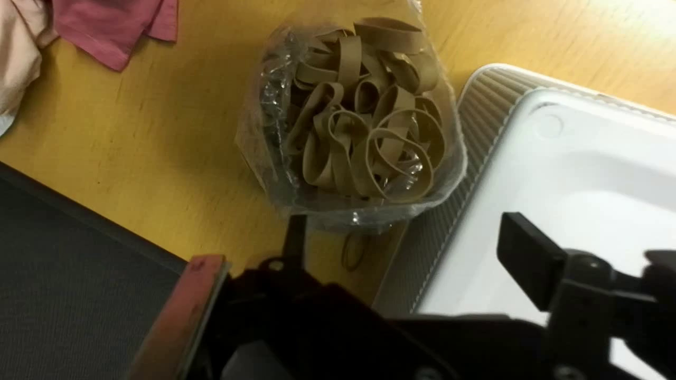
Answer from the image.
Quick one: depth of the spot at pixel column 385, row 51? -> 0.236 meters
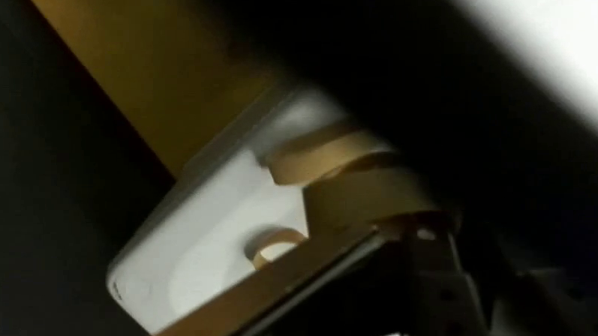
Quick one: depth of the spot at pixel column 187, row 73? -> 0.439 meters
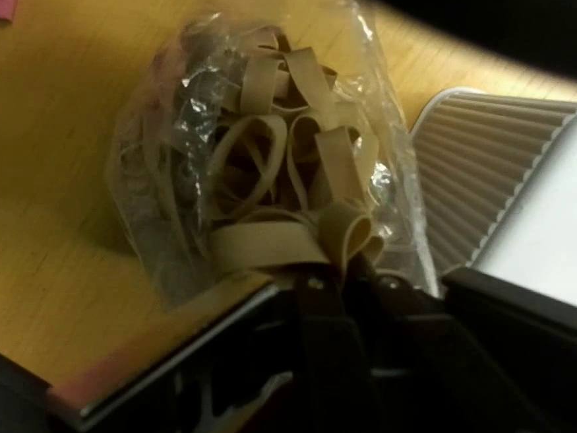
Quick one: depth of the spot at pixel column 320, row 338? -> 0.100 meters
